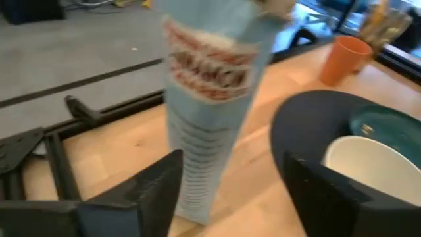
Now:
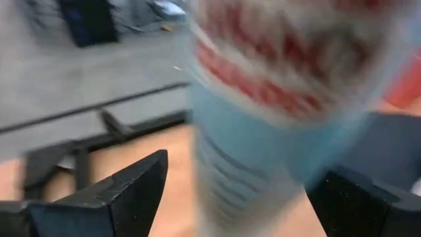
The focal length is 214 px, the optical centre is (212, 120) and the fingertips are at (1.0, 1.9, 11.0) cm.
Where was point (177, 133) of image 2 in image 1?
[147, 115]
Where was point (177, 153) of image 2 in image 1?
[149, 131]
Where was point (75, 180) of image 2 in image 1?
[53, 165]
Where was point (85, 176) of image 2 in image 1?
[64, 161]
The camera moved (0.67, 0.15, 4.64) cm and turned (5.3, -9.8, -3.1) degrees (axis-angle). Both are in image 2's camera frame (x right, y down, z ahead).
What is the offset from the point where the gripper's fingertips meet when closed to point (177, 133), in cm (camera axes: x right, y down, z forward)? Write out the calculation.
Match in image 1: (147, 115)
Lens distortion: small
Without the rotation = (147, 115) rotated by (-5.3, 9.8, 3.1) degrees = (185, 132)
Disparity in x = 185 - 177 = 8 px, too small to triangulate
Depth by eye: about 37.0 cm
Right of the camera = (x - centre x) * depth / focal length = (177 - 212) * 37.0 / 214 = -6.1 cm
Down from the camera = (y - centre y) * depth / focal length = (133 - 120) * 37.0 / 214 = 2.2 cm
From the fingertips = (right, down, depth) - fingertips = (-6.1, 2.2, 37.0) - (1.0, 1.9, 11.0) = (-7.1, 0.3, 26.0) cm
Between the fingers? no
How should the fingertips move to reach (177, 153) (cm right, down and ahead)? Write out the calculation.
Match in image 1: (149, 131)
Lens distortion: small
Without the rotation = (149, 131) rotated by (-5.3, 9.8, 3.1) degrees = (186, 148)
Disparity in x = 186 - 177 = 9 px, too small to triangulate
Depth by eye: about 34.0 cm
Right of the camera = (x - centre x) * depth / focal length = (177 - 212) * 34.0 / 214 = -5.6 cm
Down from the camera = (y - centre y) * depth / focal length = (153 - 120) * 34.0 / 214 = 5.2 cm
From the fingertips = (right, down, depth) - fingertips = (-5.6, 5.2, 34.0) - (1.0, 1.9, 11.0) = (-6.6, 3.3, 23.0) cm
Between the fingers? no
